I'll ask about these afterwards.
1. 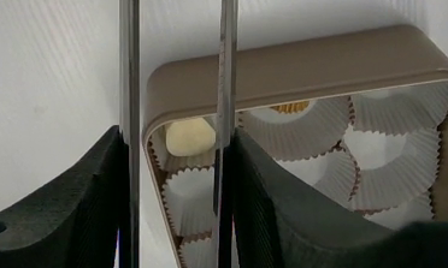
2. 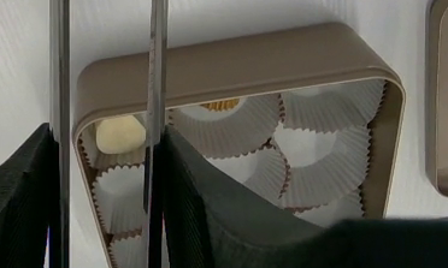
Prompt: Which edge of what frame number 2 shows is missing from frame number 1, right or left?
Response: right

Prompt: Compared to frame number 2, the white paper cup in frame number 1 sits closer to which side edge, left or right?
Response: right

